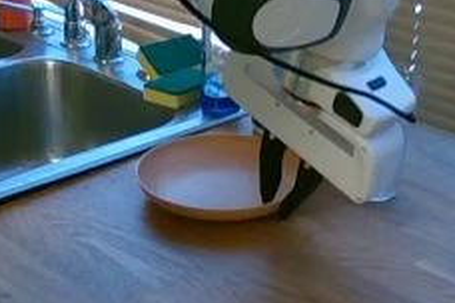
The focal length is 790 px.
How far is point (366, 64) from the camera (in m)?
0.65
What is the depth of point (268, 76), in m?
0.73
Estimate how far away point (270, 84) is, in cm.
73.1
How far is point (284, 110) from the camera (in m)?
0.73
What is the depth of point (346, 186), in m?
0.71
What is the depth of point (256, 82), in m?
0.74
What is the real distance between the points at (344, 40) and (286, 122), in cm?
12.5
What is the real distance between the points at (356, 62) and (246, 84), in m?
0.14
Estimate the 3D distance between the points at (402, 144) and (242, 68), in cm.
17.4
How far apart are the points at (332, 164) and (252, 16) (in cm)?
19.6
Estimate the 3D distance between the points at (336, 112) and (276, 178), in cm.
16.1
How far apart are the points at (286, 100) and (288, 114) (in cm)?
1.3
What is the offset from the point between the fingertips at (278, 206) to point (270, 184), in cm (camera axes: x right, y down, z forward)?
-0.9, -2.1, -1.8
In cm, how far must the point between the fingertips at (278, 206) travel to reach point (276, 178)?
3.3
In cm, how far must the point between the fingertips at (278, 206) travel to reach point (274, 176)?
3.8
